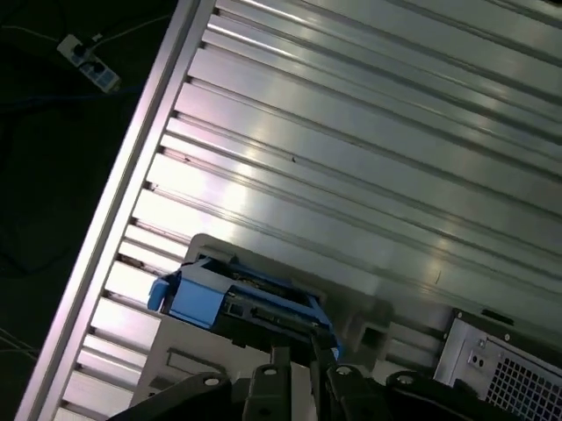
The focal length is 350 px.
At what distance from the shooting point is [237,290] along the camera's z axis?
0.233m

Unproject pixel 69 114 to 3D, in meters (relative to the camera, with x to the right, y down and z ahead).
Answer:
(-0.711, -0.341, 1.173)

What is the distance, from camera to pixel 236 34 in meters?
0.370

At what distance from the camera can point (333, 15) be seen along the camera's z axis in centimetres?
37.2

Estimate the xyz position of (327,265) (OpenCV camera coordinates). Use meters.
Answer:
(0.051, 0.053, 0.361)

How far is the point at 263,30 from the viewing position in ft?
1.219

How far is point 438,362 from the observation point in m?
0.352

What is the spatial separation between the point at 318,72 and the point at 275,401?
34.5cm

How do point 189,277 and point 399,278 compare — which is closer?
point 189,277

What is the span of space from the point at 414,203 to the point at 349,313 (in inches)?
5.32

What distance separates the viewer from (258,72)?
36.9cm

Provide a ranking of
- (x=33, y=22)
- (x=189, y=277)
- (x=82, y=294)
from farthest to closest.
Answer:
(x=33, y=22), (x=82, y=294), (x=189, y=277)

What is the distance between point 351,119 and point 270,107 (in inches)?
3.40

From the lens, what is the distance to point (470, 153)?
36.8 centimetres

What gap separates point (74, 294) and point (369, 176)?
329 mm

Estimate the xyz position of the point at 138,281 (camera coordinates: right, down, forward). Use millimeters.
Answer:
(-145, 70, 358)

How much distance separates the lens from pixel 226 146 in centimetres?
36.5

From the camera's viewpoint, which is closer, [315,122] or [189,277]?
[189,277]

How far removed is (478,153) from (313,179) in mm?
178

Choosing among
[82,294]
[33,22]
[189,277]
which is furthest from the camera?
[33,22]

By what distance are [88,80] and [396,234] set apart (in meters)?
1.219

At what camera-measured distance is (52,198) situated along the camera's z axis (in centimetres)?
116.7

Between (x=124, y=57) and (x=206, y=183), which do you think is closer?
(x=206, y=183)
